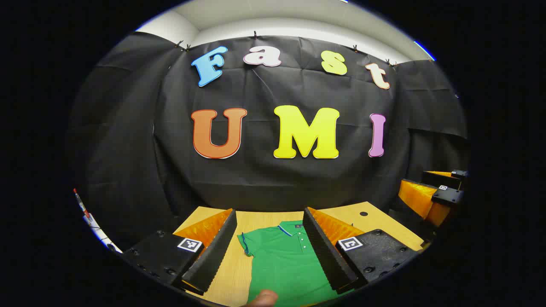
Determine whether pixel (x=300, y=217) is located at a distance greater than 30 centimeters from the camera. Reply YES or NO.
YES.
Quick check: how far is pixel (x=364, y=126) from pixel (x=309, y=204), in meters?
Around 0.606 meters.
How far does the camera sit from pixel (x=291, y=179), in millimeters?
Around 684 millimeters.
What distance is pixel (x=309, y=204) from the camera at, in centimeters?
Around 70.1 centimeters.
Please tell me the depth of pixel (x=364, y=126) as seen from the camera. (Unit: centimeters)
Around 64.7 centimeters.
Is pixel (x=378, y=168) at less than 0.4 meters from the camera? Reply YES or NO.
NO.
